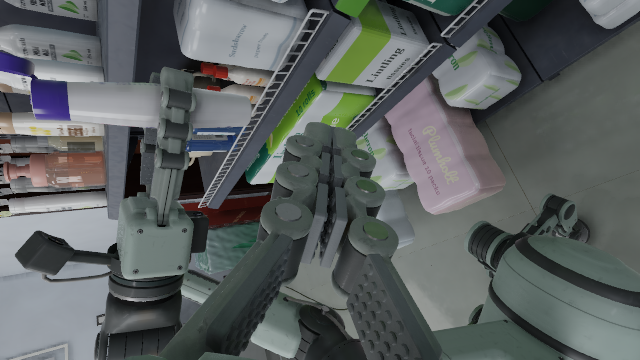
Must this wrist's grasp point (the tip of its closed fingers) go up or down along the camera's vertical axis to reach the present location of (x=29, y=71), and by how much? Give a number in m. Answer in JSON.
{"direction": "up", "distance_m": 0.068}

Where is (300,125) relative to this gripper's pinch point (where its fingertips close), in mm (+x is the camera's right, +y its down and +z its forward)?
(-56, -141, 738)

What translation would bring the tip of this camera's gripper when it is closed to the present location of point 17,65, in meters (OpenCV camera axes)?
(-0.205, -0.068, 0.067)

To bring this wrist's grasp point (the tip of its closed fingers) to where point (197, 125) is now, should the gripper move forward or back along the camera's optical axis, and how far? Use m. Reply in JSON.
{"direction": "forward", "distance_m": 0.140}

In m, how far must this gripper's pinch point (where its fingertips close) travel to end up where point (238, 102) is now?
0.185

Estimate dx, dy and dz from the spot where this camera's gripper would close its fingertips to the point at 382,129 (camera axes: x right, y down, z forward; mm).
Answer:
(235, -184, 1084)

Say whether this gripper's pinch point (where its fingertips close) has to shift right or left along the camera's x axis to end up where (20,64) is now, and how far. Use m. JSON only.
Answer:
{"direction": "left", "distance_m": 0.205}

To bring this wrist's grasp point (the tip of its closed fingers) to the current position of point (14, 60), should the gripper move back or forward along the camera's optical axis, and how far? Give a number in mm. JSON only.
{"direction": "forward", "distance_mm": 65}

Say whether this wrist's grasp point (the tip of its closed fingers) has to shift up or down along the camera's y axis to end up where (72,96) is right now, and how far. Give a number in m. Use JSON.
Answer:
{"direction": "up", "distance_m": 0.052}

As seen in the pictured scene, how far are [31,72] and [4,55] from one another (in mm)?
21

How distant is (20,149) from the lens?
3.105 ft

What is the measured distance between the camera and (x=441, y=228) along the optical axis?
1.409 meters

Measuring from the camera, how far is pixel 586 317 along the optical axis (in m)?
0.546

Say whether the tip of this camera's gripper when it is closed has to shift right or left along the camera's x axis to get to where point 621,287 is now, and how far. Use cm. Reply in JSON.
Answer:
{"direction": "right", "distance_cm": 49.7}

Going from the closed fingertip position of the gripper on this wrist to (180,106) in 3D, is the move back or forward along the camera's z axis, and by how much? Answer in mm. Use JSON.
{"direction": "forward", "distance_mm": 105}

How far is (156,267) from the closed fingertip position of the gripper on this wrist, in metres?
0.204

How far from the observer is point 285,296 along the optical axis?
596 millimetres

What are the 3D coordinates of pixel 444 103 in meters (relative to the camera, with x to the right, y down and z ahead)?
(0.400, -0.246, 1.039)
